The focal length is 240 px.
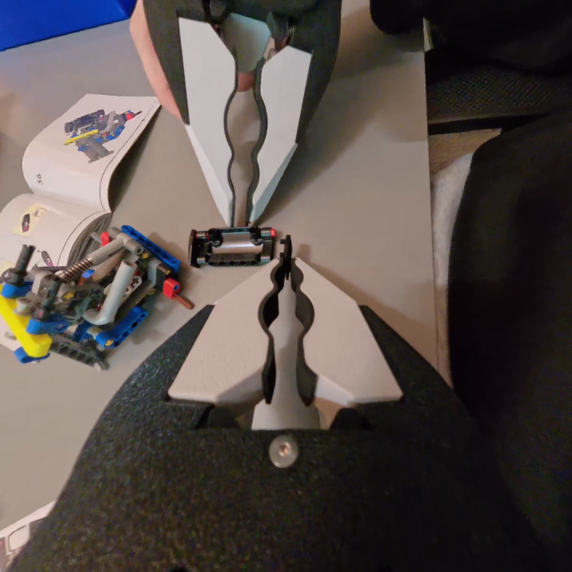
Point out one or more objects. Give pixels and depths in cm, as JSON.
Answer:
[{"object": "open booklet", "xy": [77, 161], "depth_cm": 21.6}, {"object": "grey worktop", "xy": [356, 201], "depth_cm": 17.0}]

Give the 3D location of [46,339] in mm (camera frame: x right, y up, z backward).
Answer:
(-123, -28, -123)

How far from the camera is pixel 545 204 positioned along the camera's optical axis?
0.131 meters

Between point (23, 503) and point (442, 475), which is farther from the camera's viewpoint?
point (23, 503)

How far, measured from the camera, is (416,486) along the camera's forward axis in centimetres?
4.5

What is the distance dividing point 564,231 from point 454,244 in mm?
52

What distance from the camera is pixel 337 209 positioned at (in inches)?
6.75

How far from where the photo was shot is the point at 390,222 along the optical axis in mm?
161

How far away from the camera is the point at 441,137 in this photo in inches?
8.59

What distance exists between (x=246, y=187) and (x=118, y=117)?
0.554 ft

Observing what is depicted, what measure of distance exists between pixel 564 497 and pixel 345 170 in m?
0.203

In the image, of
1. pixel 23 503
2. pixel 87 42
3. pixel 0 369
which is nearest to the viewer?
pixel 23 503

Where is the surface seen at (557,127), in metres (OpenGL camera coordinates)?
(0.169, 0.098, -0.149)

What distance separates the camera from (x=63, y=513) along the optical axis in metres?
0.045

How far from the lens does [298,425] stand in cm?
14.2

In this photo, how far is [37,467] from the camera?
0.555ft

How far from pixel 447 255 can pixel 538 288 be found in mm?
61

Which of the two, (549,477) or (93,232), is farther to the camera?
(93,232)
